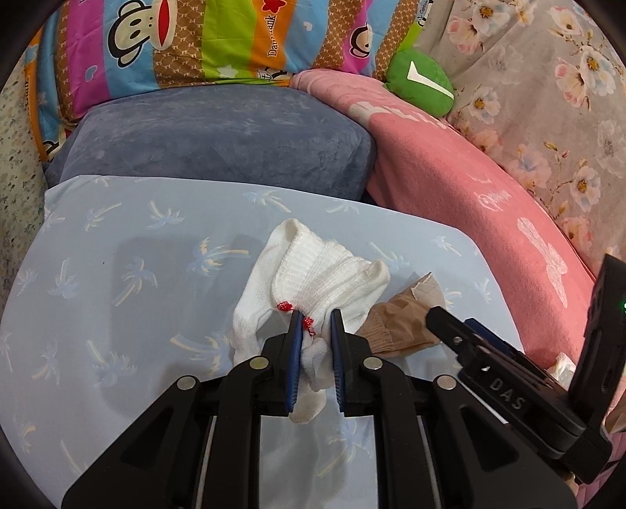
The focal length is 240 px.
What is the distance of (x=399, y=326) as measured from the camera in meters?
0.171

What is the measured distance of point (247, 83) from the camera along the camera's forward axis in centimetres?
59.8

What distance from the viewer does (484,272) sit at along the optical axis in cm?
31.0

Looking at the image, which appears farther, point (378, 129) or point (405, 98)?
point (405, 98)

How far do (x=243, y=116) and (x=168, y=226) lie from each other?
1.135ft

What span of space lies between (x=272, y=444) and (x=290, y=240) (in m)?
0.134

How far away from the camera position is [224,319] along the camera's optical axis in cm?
16.7

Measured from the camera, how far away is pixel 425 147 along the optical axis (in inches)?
18.22

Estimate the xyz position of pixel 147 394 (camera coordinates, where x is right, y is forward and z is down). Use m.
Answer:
(-0.117, 0.112, 0.094)

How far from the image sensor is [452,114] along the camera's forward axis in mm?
867

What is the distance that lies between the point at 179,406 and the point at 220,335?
0.113m

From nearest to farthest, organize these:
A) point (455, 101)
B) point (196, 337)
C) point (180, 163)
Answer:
point (196, 337), point (180, 163), point (455, 101)

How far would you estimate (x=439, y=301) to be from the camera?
0.200m

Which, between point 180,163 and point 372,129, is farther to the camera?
point 372,129

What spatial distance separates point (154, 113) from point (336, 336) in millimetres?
542

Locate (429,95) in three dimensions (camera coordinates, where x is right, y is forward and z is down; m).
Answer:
(0.485, 0.801, -0.701)

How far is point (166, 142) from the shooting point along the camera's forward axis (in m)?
0.296

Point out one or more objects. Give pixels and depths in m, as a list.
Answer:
- white sock (320, 273): 0.125 m
- tan sock (402, 317): 0.174 m
- blue-grey cushion (218, 140): 0.348 m
- light blue palm-print sheet (117, 294): 0.147 m
